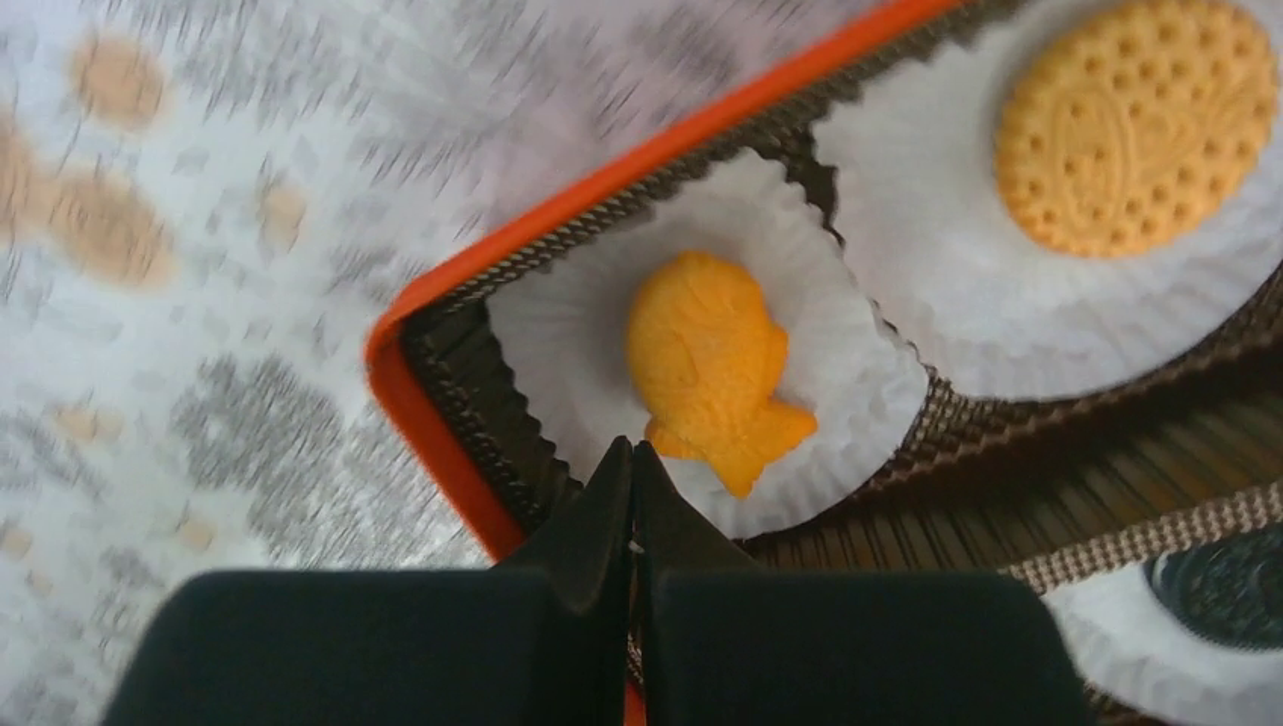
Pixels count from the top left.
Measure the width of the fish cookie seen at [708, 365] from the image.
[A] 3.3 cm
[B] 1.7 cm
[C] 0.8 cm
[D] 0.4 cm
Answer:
A
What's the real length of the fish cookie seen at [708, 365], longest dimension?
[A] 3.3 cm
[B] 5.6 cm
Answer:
B
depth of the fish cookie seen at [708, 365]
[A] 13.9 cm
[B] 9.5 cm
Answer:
A
